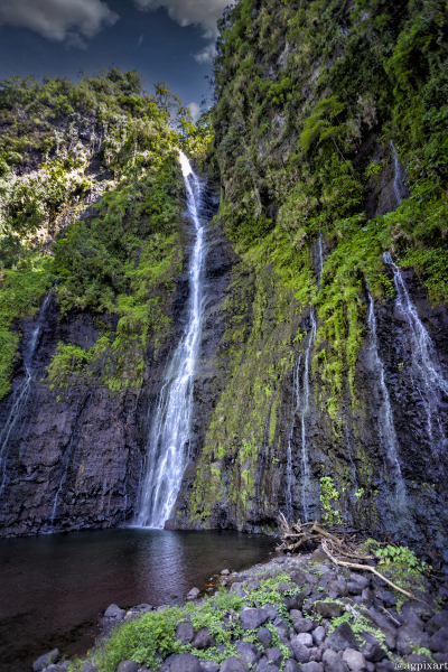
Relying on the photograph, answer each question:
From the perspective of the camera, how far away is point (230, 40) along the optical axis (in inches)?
866

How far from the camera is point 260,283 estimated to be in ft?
53.2

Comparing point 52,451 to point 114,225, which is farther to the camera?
point 114,225

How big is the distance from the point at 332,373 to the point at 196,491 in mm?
7513

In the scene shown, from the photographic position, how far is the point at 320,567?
567 centimetres

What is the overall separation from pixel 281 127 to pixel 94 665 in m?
21.2

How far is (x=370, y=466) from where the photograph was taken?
7.97 metres

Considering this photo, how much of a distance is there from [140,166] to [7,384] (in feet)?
81.4

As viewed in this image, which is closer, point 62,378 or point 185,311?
point 62,378

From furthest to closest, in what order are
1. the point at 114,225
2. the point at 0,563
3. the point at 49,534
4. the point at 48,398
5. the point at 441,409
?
1. the point at 114,225
2. the point at 48,398
3. the point at 49,534
4. the point at 0,563
5. the point at 441,409

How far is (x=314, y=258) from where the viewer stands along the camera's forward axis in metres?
13.2

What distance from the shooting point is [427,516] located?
6.62 m

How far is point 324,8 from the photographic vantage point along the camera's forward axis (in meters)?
15.2

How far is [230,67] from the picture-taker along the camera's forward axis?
22.1 m

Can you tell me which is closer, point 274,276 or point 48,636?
point 48,636

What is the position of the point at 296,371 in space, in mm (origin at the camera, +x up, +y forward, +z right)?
(-1285, 11164, 2630)

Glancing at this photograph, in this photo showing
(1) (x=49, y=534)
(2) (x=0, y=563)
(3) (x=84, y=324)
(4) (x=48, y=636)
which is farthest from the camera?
(3) (x=84, y=324)

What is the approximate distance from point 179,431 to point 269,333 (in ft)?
21.2

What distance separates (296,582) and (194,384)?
11.0 metres

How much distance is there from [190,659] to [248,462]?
8.08 meters

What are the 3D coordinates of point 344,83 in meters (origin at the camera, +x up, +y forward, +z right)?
(11.14, 13.52, 5.31)

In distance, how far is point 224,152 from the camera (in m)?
22.0

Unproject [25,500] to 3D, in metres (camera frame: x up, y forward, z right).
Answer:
(-7.44, 13.90, -9.01)
